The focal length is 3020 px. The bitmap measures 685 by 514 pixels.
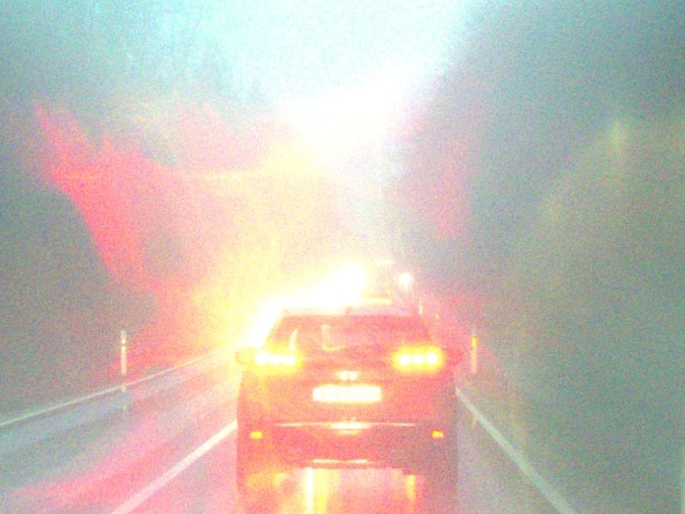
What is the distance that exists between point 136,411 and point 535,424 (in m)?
3.00

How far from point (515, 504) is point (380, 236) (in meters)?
2.25

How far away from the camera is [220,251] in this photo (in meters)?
22.9

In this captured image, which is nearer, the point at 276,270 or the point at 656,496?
the point at 656,496

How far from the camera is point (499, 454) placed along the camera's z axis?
22.8 meters

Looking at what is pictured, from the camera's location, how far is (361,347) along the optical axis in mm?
22758

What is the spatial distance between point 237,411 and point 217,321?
70 centimetres

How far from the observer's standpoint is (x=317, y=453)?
2263cm

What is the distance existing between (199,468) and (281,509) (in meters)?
0.68

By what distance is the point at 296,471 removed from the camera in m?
22.7

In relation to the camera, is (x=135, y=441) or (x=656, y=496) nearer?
(x=656, y=496)

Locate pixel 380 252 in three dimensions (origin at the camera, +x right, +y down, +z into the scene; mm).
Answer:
(289, -36, 22778)

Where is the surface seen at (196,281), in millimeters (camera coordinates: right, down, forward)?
(-1090, 179, 22675)

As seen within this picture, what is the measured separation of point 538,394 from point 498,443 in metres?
0.48

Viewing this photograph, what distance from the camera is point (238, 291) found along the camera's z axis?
22.7 m

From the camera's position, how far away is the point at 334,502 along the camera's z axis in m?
22.7

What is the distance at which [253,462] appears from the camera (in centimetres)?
2272

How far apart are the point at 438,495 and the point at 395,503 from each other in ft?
1.23

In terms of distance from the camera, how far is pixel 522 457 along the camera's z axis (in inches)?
892

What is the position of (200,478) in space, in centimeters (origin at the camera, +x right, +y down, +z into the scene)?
(-106, 165, 2268)

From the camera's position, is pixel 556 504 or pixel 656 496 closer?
pixel 656 496
